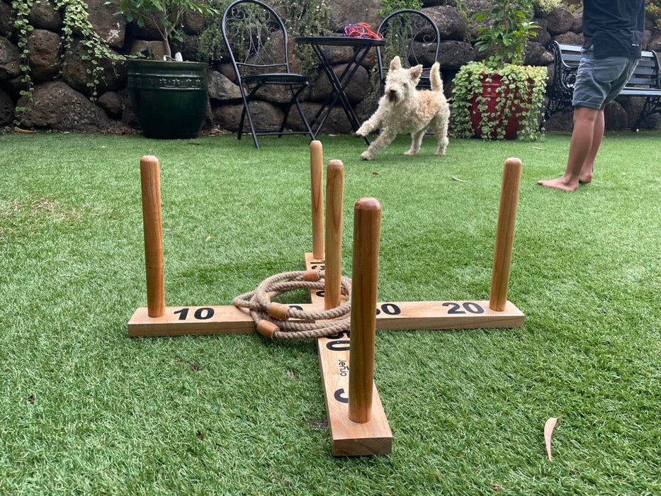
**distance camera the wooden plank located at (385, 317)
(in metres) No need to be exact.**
Approx. 0.92 metres.

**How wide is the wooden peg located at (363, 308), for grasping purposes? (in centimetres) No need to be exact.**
Approx. 2 centimetres.

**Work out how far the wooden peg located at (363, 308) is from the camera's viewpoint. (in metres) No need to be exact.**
Approx. 0.72 metres.

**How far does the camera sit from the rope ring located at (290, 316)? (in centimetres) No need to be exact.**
Approx. 90 centimetres.

